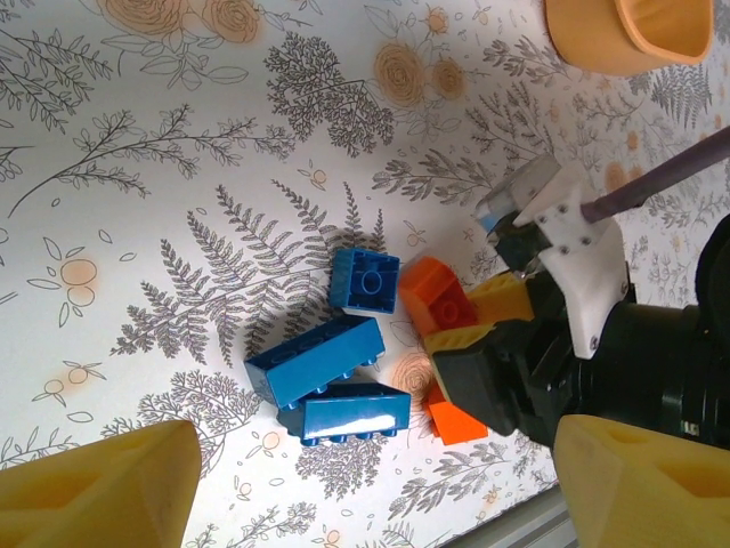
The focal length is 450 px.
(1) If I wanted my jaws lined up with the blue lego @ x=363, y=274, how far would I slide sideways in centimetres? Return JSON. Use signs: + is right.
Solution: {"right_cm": -0.5}
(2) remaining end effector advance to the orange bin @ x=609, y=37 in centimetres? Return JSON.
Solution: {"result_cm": 30.3}
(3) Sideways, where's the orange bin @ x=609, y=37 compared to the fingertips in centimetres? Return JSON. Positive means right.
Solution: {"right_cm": 17.6}
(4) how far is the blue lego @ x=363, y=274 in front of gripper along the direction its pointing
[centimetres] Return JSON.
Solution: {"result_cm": 14.5}
